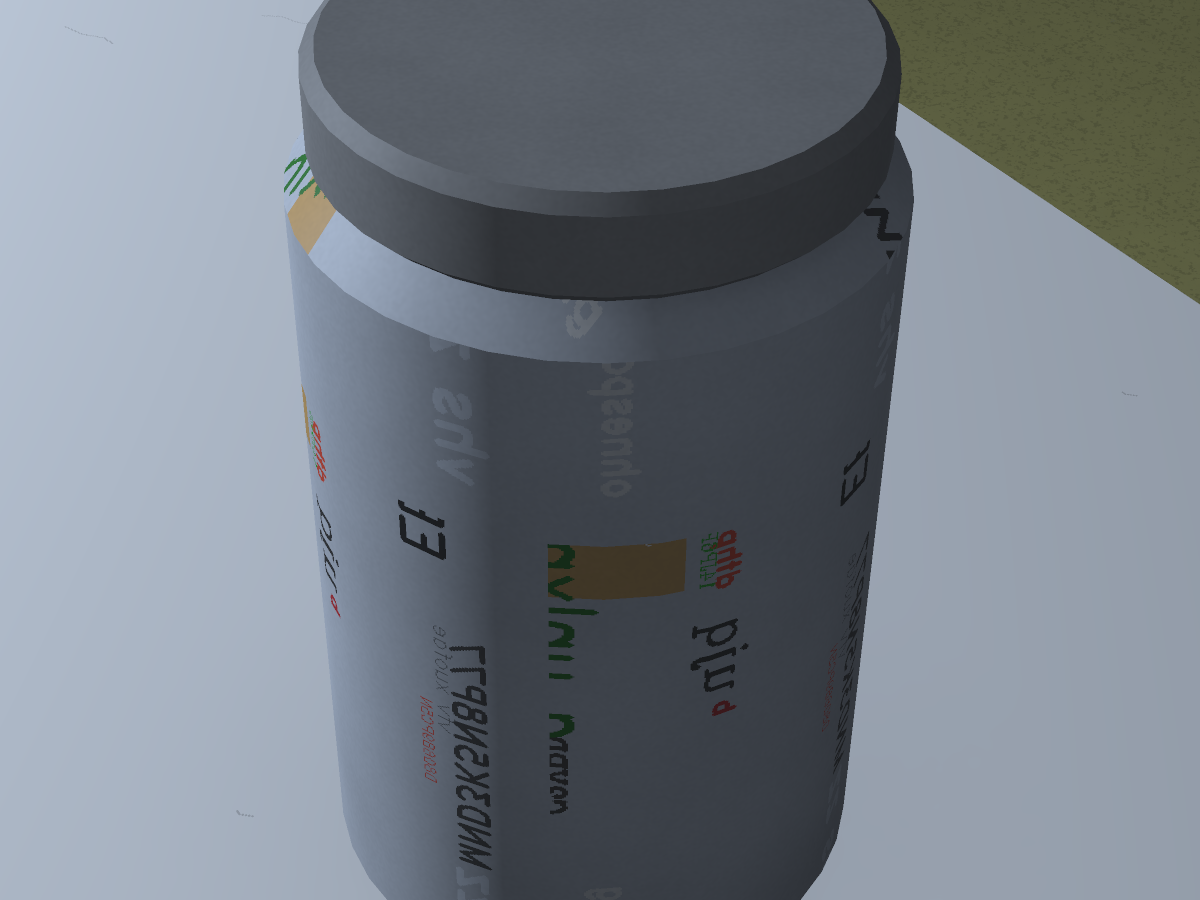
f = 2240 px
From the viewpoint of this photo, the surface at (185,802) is 14.4 inches away.
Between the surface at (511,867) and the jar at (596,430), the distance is 3.2 inches.
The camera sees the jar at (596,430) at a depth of 10.4 inches.
